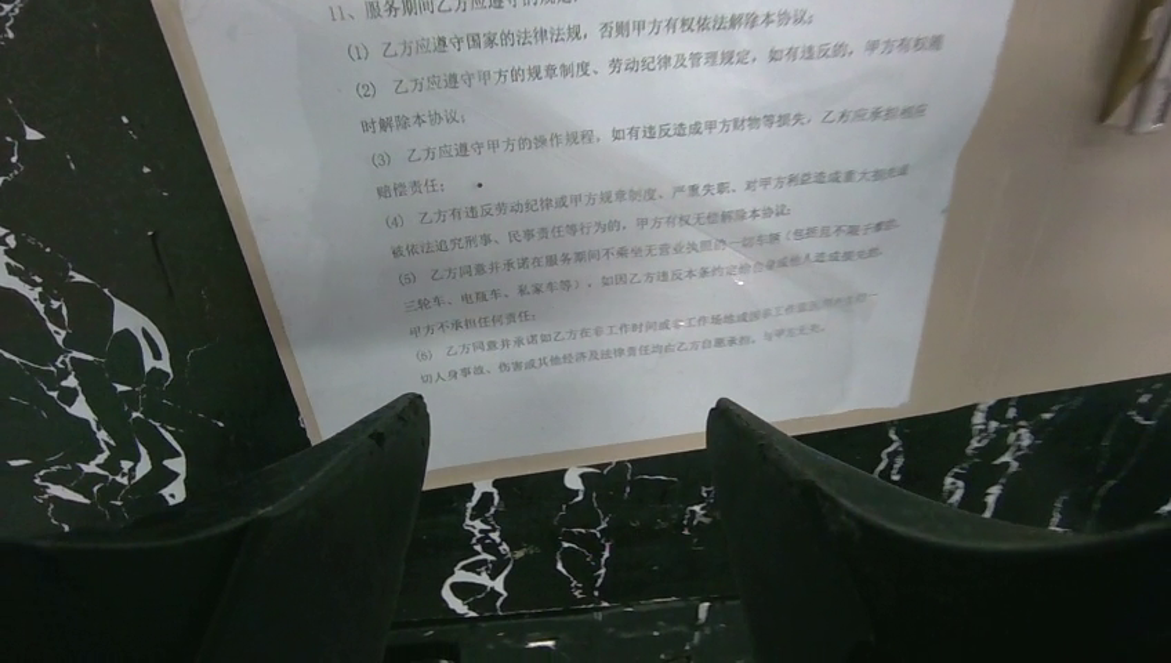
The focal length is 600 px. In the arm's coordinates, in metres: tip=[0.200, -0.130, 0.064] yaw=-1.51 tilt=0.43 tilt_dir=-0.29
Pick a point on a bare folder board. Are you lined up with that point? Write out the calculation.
Bare folder board: pixel (1051, 297)
Going straight down, the gripper lands at: (544, 326)
Gap right in the picture ≈ 0.185 m
Gap up in the picture ≈ 0.000 m
Picture right, in the arm's axes = (cos(yaw), sin(yaw)) = (cos(-1.51), sin(-1.51)) = (0.061, -0.998)
Picture up, in the arm's axes = (-sin(yaw), cos(yaw)) = (0.998, 0.061)
Move = gap right × picture right + gap up × picture up = 0.185 × (0.061, -0.998) + 0.000 × (0.998, 0.061) = (0.011, -0.185) m
New position = tip + move = (0.200, -0.130) + (0.011, -0.185) = (0.211, -0.315) m
Distance to move = √(0.011² + (-0.185)²) = 0.185 m
Lined up (within 0.02 m)? 0.185 ≥ 0.02, so no
